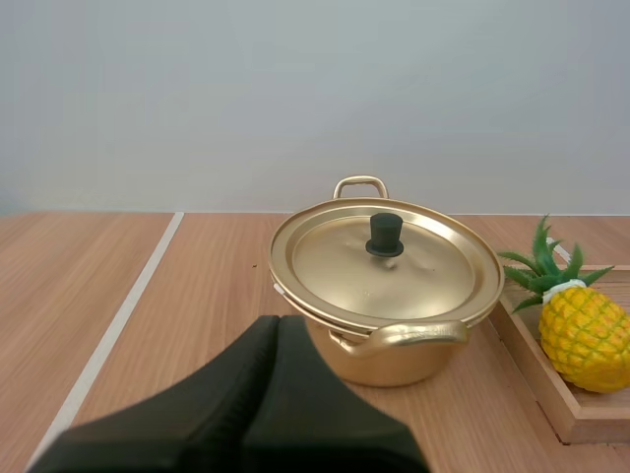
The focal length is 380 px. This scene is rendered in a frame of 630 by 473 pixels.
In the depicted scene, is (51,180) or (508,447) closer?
(508,447)

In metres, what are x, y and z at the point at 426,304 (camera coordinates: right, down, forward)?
(0.065, 0.043, 0.239)

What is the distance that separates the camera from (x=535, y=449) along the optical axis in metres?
0.23

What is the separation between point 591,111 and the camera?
0.44 meters

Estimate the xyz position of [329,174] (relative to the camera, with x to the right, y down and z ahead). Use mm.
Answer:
(9, -74, 469)

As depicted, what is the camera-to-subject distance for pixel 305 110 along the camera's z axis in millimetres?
426

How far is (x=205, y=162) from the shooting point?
45.4cm

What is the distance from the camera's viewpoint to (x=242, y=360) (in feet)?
0.29

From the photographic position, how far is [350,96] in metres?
0.42

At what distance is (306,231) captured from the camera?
0.32 m

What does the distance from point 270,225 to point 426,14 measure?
0.28 meters

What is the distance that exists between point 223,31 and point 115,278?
0.27m

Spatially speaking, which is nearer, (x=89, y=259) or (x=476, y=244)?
(x=476, y=244)

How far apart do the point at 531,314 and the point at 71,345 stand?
37.7 cm

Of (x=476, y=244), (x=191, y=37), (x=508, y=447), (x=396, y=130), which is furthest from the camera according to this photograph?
(x=396, y=130)

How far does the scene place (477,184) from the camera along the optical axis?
1.590 ft

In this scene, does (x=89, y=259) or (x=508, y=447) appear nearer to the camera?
(x=508, y=447)

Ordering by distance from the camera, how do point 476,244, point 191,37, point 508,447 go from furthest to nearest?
point 191,37 > point 476,244 > point 508,447

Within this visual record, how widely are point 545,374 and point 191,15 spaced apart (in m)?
0.43

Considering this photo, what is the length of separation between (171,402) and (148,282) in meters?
0.33

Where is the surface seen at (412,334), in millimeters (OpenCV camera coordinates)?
(45, 49, 189)

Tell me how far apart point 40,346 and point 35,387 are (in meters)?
0.04

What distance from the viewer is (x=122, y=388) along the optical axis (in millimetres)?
262
